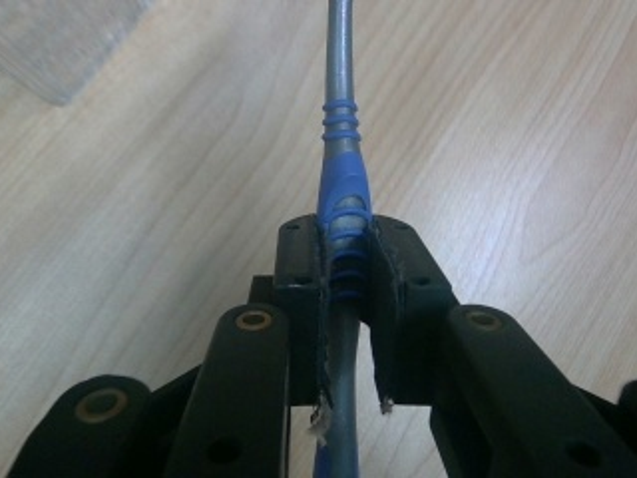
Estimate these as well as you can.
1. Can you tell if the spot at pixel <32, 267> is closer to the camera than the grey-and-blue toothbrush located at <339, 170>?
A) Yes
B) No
B) No
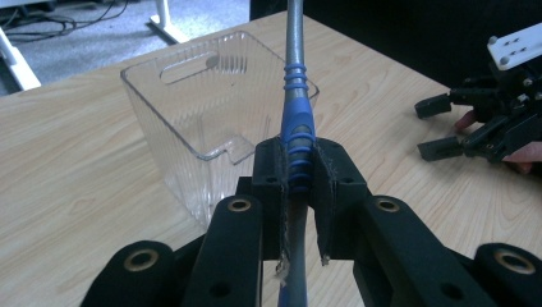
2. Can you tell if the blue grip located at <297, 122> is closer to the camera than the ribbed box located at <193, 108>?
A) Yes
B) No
A) Yes
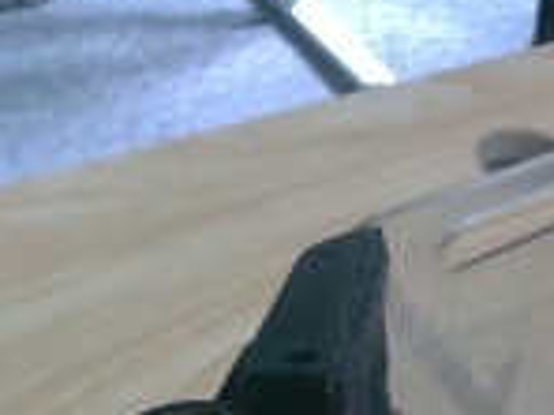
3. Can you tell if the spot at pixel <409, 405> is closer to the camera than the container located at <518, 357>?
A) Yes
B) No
A) Yes
